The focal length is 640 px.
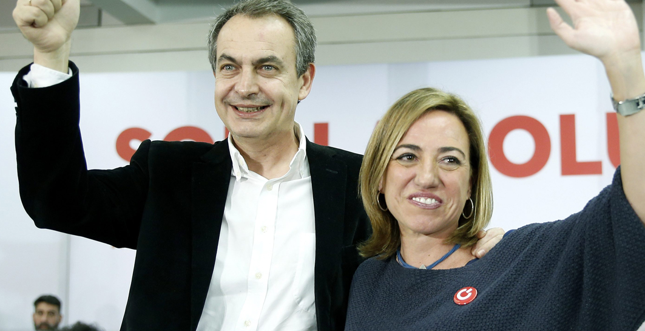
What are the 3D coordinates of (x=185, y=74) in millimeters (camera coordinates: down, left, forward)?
(-576, 864, 4063)

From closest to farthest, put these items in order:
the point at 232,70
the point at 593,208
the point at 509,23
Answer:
the point at 593,208, the point at 232,70, the point at 509,23

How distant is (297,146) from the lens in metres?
2.22

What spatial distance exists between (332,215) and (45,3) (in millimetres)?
1030

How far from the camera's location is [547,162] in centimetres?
369

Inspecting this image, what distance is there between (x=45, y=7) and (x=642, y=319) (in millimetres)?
1442

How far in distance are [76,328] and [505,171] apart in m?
2.74

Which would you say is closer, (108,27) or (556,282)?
(556,282)

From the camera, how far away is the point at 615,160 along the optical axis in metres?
3.59

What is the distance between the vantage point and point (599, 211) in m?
1.27

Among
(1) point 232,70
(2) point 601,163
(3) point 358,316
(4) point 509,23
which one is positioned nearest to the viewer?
(3) point 358,316

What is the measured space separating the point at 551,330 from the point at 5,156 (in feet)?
11.9

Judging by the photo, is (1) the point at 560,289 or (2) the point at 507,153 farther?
(2) the point at 507,153

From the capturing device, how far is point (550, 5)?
5.27 metres

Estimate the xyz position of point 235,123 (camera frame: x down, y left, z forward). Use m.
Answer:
(-0.13, 0.28, 2.03)

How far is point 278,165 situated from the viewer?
2.14 metres

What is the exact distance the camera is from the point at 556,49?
525cm

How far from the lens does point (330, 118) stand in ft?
12.8

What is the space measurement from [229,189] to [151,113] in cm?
217

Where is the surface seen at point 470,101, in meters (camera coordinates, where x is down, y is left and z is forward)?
(-0.38, -0.87, 3.74)

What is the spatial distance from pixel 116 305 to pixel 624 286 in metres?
3.29

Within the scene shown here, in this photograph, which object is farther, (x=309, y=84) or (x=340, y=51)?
(x=340, y=51)

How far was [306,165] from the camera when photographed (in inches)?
86.5
